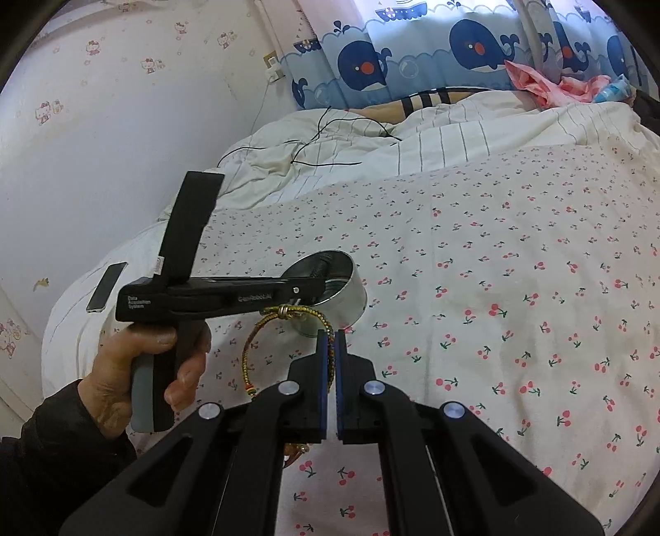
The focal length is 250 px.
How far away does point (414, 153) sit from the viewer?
21.14 inches

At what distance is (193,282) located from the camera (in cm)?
15.4

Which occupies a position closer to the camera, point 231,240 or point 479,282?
point 479,282

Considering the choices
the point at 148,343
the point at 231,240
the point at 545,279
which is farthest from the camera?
the point at 231,240

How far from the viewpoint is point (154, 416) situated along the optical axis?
0.478ft

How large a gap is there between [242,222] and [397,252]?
493mm

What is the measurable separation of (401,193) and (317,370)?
407mm

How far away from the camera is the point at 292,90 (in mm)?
899

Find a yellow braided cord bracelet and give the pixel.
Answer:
(264, 326)

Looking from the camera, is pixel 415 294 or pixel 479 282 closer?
pixel 479 282

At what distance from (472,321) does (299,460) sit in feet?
0.65

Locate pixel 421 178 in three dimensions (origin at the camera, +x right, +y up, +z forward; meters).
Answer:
(0.182, 0.198, 0.463)

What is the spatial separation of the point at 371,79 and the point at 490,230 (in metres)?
0.89

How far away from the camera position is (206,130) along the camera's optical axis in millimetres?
883

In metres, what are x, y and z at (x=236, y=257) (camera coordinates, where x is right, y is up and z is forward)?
(-0.191, 0.040, 0.489)

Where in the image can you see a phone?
(106,287)

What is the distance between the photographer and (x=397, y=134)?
0.73 meters

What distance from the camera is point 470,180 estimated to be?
36.5 cm

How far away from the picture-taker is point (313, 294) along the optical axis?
0.793 ft
